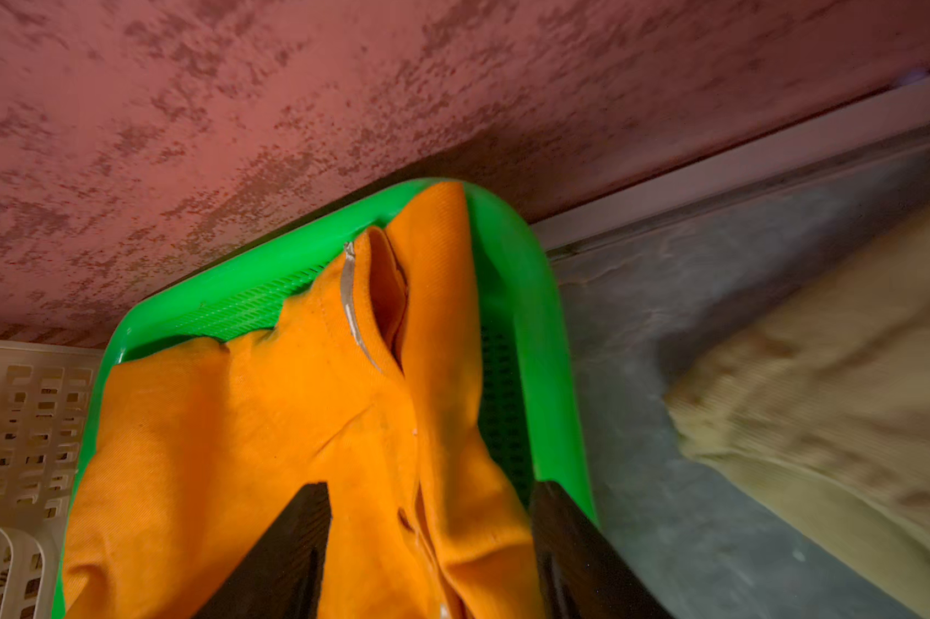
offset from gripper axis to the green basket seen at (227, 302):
left: 5.2 inches; down: 0.9 inches
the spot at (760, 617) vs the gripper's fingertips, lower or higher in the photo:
lower
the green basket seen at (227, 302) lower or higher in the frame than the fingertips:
higher
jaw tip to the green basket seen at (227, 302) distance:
8.0 inches
